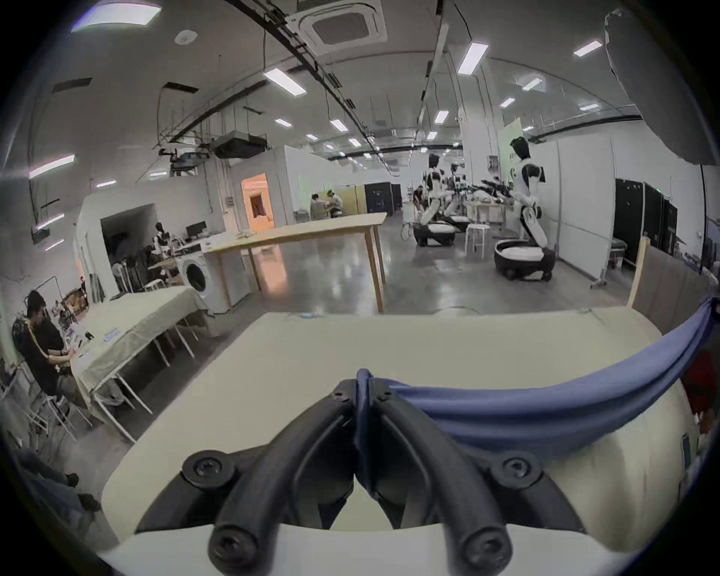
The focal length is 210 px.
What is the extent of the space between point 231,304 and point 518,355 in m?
2.491

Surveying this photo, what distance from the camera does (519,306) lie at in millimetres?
1466

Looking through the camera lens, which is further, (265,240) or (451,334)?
(265,240)

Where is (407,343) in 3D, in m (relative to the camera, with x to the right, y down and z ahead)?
(0.153, 0.180, 0.671)

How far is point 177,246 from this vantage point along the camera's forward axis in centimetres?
207.0

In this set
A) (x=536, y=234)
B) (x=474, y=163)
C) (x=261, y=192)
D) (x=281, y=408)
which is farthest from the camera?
(x=261, y=192)

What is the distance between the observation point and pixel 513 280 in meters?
1.904

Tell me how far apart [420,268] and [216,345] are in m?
2.371

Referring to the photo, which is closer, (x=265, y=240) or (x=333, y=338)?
(x=333, y=338)

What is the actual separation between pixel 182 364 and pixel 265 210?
6529 mm

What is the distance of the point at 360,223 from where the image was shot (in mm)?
1503

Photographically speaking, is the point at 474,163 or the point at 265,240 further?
the point at 474,163

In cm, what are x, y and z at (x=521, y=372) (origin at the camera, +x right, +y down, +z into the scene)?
(45.0, 23.4, 45.7)

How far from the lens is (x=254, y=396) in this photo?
0.516 m

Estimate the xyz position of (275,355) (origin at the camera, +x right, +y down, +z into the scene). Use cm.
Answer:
(-30.0, 23.5, 69.0)

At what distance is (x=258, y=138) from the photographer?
16.378 feet

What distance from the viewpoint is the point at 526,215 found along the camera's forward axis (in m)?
1.684

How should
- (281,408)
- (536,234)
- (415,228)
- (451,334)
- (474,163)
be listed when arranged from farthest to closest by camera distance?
1. (474,163)
2. (415,228)
3. (536,234)
4. (451,334)
5. (281,408)

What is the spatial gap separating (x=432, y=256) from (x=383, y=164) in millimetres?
5217

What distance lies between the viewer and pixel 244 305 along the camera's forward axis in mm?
2216

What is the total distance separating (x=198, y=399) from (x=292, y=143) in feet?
27.796

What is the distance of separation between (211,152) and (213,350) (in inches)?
269.30

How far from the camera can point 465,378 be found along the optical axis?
1.620 ft
